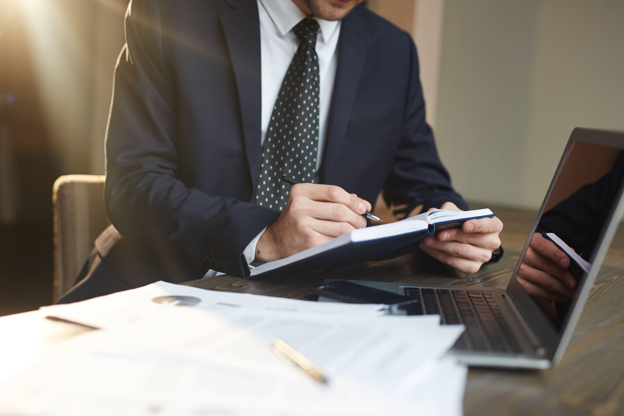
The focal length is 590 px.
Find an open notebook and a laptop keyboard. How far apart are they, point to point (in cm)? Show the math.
Open notebook: at (367, 242), depth ≈ 61.8 cm
Laptop keyboard: at (470, 316), depth ≈ 58.4 cm
Offset in the image plane ≈ 12.1 cm
Depth offset = 61.8 − 58.4 = 3.4 cm
Total distance = √(offset in the image plane² + depth offset²) = √(12.1² + 3.4²) = 12.6 cm
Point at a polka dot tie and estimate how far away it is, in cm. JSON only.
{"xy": [292, 125], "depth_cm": 100.9}
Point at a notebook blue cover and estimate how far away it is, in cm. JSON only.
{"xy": [361, 250], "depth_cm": 66.1}
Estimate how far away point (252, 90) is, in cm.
97.6
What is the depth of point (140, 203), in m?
0.846
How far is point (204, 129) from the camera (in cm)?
95.8
